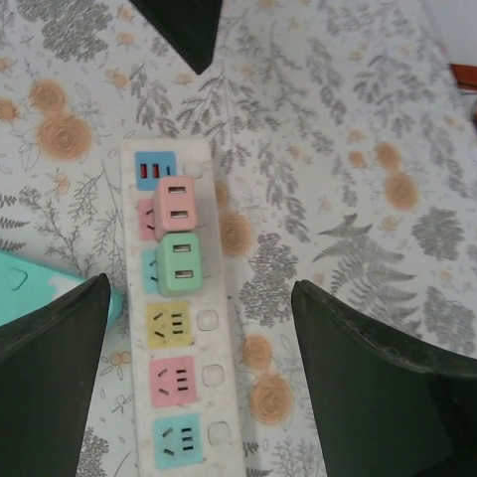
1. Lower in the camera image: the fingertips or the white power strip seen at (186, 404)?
the white power strip seen at (186, 404)
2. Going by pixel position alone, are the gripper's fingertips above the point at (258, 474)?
yes
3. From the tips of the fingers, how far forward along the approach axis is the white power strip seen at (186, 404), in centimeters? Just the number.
1.0
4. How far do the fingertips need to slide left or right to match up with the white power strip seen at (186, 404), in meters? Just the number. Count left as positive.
0.012
